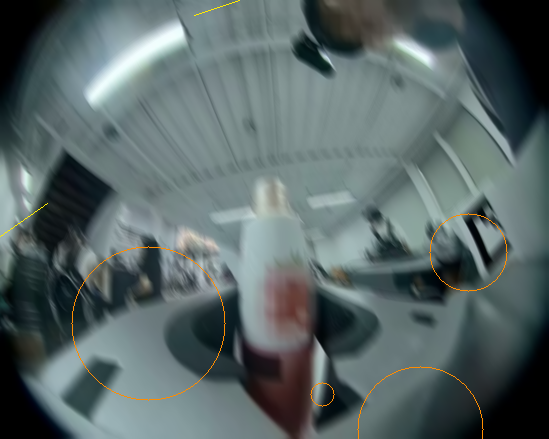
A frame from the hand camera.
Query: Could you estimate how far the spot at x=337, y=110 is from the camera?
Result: Maybe 1.38 m.
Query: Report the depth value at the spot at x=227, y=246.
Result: 5.12 m, roughly.
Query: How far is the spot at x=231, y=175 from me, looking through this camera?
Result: That's 2.16 m.
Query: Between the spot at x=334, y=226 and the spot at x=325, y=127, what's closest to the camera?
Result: The spot at x=325, y=127 is closest.
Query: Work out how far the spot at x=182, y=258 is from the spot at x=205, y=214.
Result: Approximately 2.64 m.
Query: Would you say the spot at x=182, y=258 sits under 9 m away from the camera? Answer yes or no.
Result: Yes
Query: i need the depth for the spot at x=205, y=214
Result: 3.53 m, roughly.
